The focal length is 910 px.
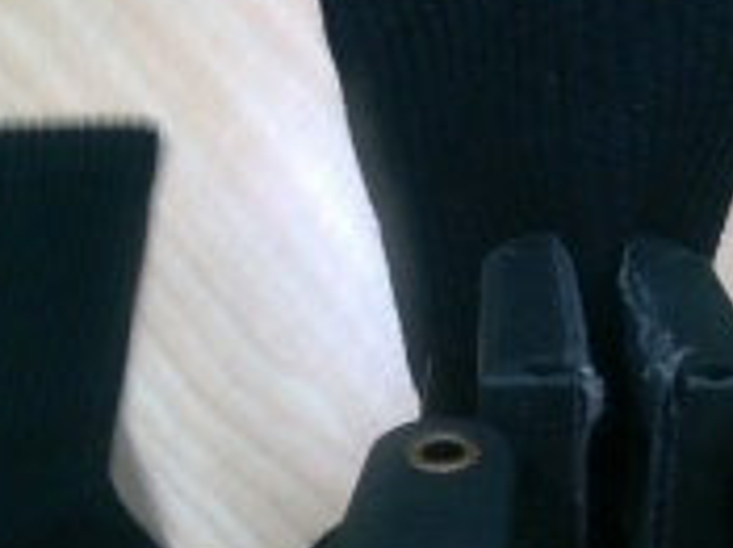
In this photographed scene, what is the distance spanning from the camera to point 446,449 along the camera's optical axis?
0.075 m

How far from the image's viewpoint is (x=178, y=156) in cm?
26.9

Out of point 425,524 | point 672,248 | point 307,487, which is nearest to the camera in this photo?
point 425,524

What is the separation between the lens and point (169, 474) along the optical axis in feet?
0.734

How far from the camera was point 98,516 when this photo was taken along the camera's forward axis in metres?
0.216

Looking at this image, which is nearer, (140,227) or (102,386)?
(102,386)

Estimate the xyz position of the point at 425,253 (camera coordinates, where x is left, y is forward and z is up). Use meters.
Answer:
(-0.008, 0.124, 0.003)

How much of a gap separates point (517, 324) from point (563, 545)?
2.1 centimetres

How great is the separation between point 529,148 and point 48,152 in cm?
18.8

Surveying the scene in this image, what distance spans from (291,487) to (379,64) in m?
0.131

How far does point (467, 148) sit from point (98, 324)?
14.9cm

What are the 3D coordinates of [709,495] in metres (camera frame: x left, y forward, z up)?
(-0.030, 0.076, -0.020)

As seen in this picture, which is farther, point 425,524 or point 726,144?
point 726,144

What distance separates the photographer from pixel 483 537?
0.063 meters

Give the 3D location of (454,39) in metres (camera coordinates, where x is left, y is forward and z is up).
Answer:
(-0.011, 0.115, 0.030)

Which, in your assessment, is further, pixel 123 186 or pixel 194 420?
pixel 123 186

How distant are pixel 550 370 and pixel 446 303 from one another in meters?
0.046

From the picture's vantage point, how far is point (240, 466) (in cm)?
22.4

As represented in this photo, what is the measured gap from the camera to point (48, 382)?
23.2cm

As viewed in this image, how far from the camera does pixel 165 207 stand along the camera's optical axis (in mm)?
261

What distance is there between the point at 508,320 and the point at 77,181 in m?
0.200

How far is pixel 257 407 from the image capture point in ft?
0.761

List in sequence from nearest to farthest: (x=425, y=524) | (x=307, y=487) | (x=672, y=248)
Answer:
(x=425, y=524), (x=672, y=248), (x=307, y=487)
